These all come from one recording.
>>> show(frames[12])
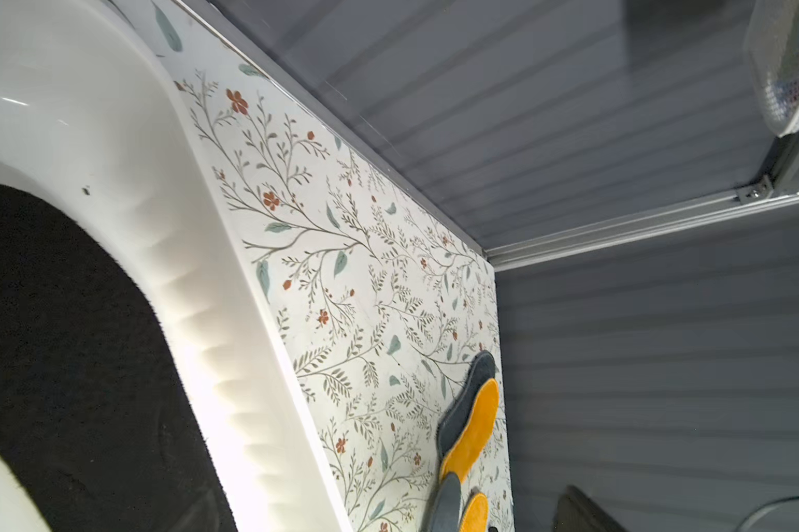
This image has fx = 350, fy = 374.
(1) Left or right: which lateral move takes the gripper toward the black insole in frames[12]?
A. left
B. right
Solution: A
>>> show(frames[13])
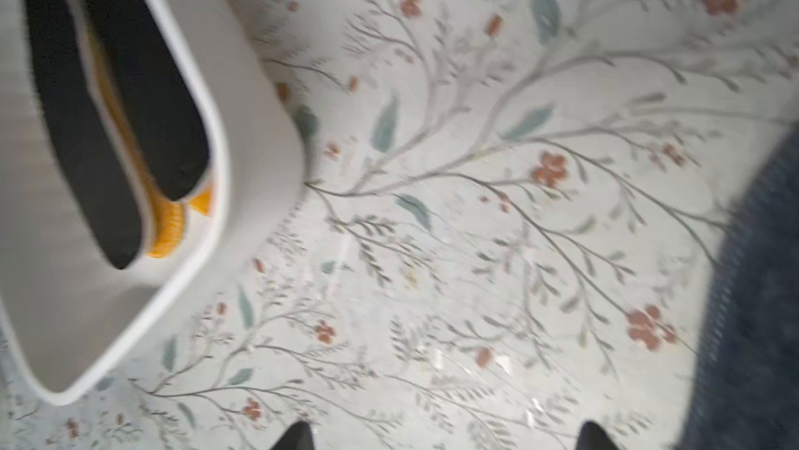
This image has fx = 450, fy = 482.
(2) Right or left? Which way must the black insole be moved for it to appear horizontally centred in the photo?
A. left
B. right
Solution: B
